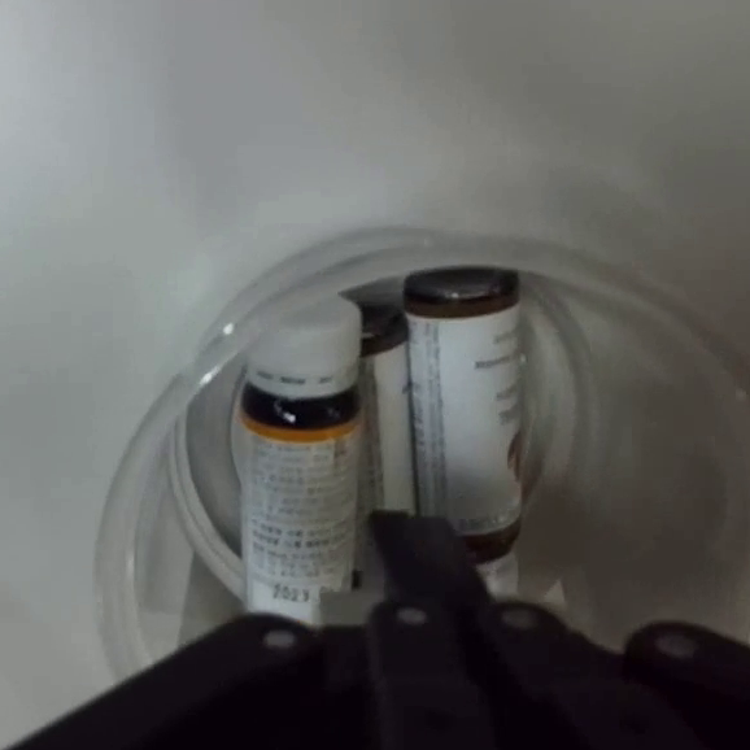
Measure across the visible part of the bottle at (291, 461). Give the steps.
Real span ≈ 2.5 cm
Endpoints: (235, 461), (360, 461)
Span in the image = 360 - 235 = 125 px
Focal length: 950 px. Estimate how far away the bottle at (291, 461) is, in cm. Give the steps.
Depth = focal length · real span / span in the image = 950 · 2.5 / 125 = 19.0 cm
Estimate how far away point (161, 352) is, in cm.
21.8
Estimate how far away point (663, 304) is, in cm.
21.7
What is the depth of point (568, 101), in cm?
19.9
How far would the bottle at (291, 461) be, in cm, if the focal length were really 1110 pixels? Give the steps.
Depth = focal length · real span / span in the image = 1110 · 2.5 / 125 = 22.2 cm
